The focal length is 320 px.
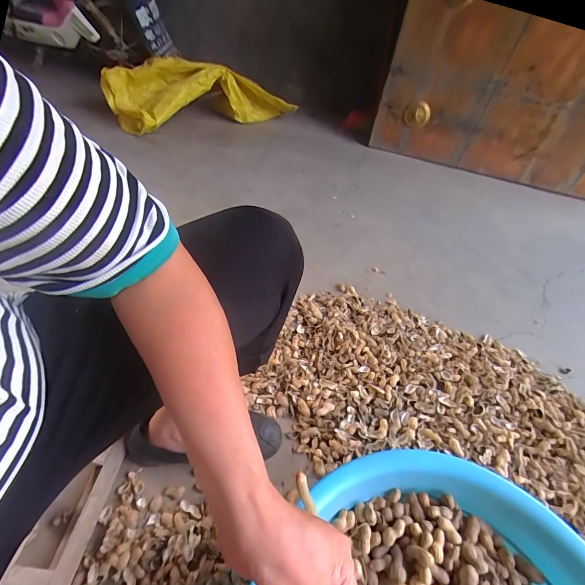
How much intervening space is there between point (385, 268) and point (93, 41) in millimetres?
1855

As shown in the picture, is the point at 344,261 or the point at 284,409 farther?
the point at 344,261

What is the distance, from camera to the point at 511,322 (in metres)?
0.85

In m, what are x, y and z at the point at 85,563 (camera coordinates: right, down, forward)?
(-0.290, 0.380, 0.447)

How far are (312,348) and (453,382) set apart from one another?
0.30 metres

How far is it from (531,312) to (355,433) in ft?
2.10

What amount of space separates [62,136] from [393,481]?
526 millimetres

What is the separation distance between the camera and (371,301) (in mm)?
854

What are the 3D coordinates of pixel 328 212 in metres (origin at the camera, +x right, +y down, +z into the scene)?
(0.131, -0.289, 1.153)

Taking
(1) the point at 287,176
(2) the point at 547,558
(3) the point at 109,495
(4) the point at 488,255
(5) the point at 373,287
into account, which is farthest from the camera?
(1) the point at 287,176

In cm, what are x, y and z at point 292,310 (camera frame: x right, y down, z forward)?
(0.1, 4.6, 80.4)

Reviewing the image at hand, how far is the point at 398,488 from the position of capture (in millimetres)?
458

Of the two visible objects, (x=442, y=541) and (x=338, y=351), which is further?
(x=338, y=351)

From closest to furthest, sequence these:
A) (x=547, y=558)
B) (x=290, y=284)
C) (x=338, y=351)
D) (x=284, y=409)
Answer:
1. (x=290, y=284)
2. (x=547, y=558)
3. (x=284, y=409)
4. (x=338, y=351)

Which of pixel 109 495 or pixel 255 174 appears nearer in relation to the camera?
pixel 109 495

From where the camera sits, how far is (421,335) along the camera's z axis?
0.76 meters

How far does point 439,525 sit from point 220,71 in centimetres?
176.3

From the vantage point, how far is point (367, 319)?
0.78 m

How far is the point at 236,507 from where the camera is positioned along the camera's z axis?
211 millimetres

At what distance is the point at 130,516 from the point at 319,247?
78.1cm

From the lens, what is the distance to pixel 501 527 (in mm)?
430

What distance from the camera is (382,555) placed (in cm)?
42.1

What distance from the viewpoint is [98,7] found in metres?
1.52
